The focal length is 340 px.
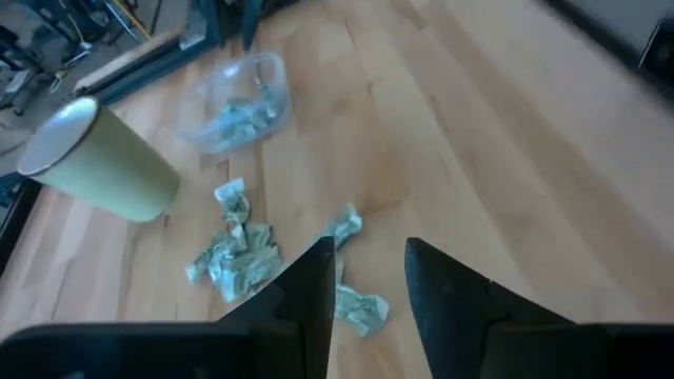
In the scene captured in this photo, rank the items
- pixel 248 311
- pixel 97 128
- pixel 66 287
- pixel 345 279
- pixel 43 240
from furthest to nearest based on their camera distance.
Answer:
pixel 43 240
pixel 66 287
pixel 97 128
pixel 345 279
pixel 248 311

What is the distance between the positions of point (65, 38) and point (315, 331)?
13.550 ft

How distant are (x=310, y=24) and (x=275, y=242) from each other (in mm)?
336

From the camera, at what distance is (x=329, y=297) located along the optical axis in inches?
3.38

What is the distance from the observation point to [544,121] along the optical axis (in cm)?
26.4

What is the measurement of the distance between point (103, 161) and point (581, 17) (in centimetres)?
46.1

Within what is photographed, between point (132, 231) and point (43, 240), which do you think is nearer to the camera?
point (132, 231)

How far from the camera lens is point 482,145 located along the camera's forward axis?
274mm

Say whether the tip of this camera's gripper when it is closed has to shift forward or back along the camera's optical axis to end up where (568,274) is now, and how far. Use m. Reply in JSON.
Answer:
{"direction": "forward", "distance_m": 0.095}

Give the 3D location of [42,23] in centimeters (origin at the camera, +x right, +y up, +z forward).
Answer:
(-286.9, 162.9, 326.0)

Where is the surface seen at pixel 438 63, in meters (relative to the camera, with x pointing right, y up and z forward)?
(0.100, 0.130, 0.344)

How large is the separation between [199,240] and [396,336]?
21.8 cm

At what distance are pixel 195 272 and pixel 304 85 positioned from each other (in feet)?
0.796

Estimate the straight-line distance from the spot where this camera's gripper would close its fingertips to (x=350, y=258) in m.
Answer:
0.160

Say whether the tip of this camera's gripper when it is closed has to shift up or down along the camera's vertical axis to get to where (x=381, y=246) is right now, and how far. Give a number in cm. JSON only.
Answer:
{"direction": "down", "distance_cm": 2.3}

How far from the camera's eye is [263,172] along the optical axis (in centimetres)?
35.8

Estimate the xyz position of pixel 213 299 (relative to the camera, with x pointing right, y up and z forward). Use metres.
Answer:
(-0.111, -0.093, 0.297)

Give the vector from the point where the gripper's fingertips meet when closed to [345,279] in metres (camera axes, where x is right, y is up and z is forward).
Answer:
(-0.006, -0.047, 0.148)

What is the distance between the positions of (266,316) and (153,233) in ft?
1.215

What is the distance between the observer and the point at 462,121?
29.5cm

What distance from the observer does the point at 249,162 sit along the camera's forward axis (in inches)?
14.79

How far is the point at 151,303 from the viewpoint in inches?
12.65

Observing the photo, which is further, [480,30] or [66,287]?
[66,287]

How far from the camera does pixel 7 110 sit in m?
3.019

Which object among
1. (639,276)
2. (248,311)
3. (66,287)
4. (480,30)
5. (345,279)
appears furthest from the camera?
(66,287)

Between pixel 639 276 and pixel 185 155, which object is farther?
pixel 185 155

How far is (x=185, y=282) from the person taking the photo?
1.043 ft
